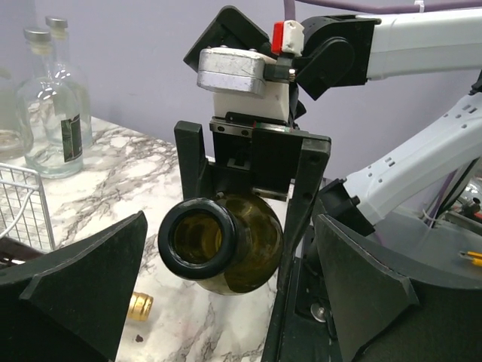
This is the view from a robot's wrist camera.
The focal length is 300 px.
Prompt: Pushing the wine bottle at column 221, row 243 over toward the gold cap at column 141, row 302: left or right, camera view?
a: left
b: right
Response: a

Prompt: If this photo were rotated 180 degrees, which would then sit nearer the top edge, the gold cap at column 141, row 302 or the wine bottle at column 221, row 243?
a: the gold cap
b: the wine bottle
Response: a

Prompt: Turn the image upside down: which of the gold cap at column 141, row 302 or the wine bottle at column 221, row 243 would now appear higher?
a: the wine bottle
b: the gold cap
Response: b

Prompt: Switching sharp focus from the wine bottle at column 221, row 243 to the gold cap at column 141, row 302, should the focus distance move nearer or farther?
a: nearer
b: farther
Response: b

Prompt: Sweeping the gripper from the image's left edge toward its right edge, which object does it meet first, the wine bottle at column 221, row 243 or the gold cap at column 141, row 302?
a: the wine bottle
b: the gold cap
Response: b

